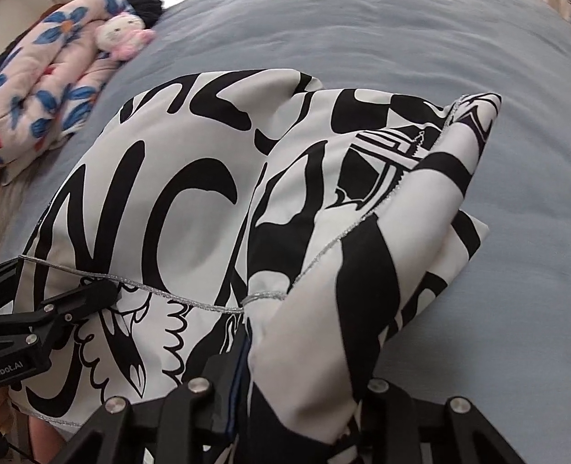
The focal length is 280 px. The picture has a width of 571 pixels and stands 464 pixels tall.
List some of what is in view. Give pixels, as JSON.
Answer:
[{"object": "folded flowered blanket", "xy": [35, 93]}]

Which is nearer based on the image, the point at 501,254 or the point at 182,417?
the point at 182,417

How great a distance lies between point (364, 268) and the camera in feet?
0.218

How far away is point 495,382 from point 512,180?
166 millimetres

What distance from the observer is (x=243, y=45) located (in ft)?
1.393

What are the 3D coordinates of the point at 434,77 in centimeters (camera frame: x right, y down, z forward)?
(16.6, -18.0, 25.0)

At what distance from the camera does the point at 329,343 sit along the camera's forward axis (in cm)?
6.3

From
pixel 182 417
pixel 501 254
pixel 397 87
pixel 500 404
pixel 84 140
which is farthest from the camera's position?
pixel 84 140

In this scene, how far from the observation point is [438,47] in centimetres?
27.4

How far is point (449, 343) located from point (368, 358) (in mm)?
131

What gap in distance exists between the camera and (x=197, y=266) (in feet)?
0.567

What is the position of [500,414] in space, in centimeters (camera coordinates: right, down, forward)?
(14.5, 11.7, 11.4)

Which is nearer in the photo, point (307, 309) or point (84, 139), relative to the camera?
point (307, 309)

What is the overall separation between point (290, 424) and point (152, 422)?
0.040 metres

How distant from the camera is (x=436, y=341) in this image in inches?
6.15

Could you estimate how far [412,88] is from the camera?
25.4 centimetres

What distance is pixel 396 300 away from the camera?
0.216ft

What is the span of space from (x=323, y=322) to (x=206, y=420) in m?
0.045
